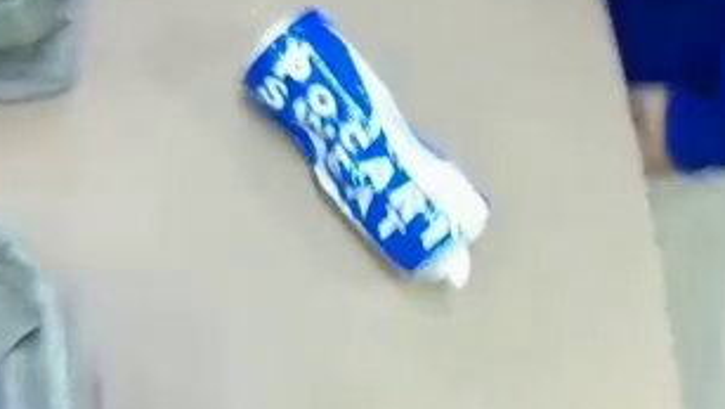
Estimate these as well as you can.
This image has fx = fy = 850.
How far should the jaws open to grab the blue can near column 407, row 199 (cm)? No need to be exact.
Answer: 5 cm
